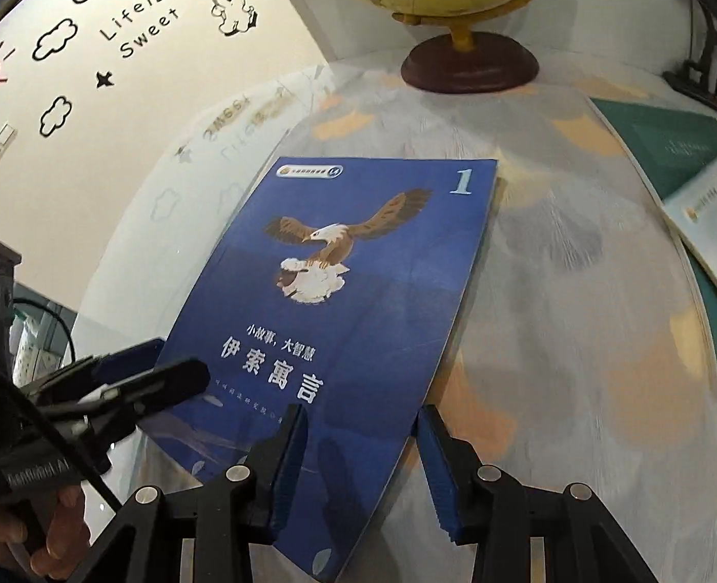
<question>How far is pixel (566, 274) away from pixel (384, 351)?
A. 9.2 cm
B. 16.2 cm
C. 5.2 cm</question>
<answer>A.</answer>
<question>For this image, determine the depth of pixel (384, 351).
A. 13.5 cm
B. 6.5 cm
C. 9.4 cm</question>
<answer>A.</answer>
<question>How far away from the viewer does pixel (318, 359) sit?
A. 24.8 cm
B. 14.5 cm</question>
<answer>B.</answer>
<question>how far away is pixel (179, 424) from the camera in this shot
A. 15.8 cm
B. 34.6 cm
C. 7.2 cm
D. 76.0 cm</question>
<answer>A.</answer>
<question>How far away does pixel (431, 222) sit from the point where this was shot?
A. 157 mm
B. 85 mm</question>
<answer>A.</answer>
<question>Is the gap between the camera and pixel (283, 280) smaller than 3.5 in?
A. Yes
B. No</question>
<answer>B.</answer>
